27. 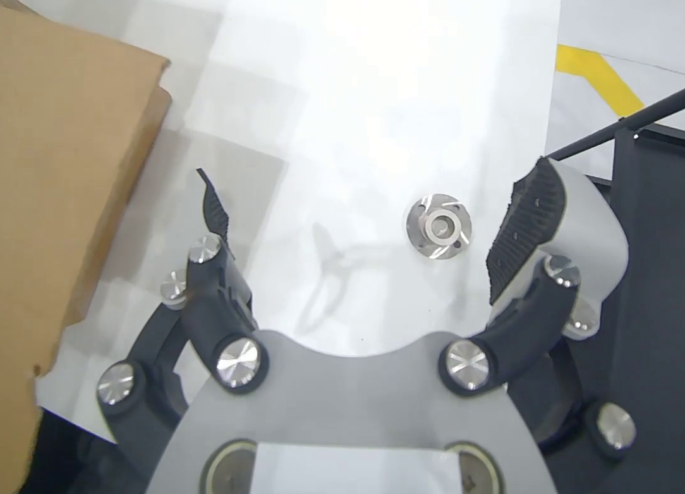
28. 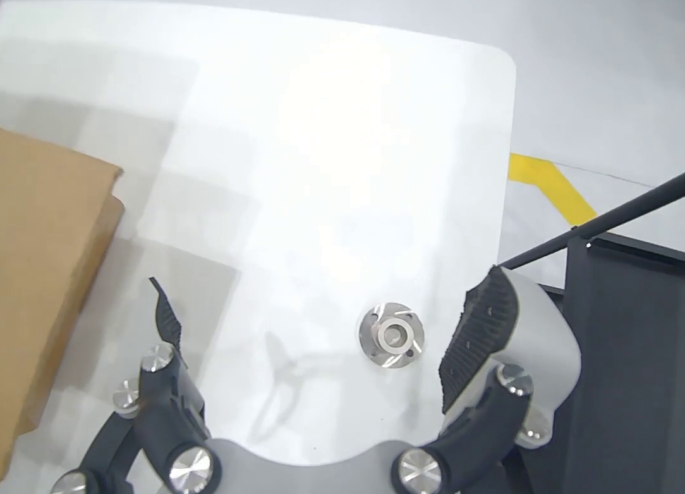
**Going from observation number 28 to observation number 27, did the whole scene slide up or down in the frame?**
up

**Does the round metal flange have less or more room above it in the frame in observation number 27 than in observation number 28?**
less

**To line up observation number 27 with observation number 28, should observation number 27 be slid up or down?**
down

